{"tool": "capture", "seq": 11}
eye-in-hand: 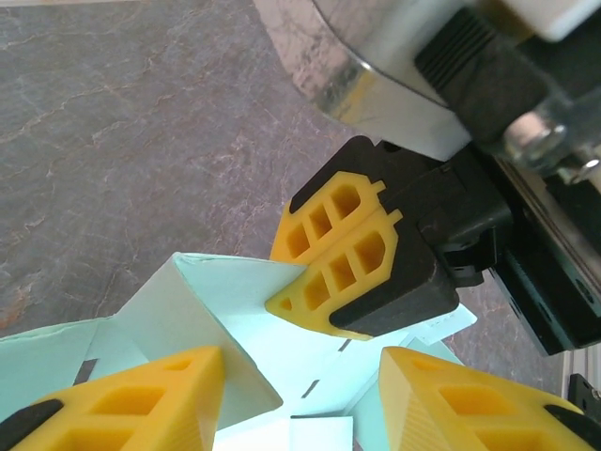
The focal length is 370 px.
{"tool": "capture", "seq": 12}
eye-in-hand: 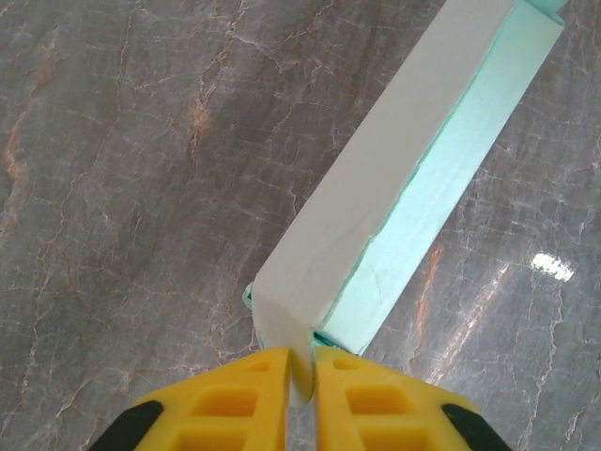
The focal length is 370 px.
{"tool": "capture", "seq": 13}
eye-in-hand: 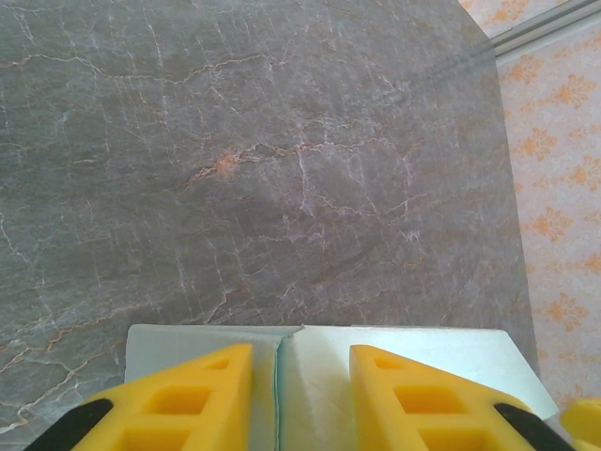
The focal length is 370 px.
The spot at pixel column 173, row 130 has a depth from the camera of 190mm.
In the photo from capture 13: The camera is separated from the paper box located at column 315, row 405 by 85mm.
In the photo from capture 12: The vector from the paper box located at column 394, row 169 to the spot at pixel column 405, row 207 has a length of 12mm.
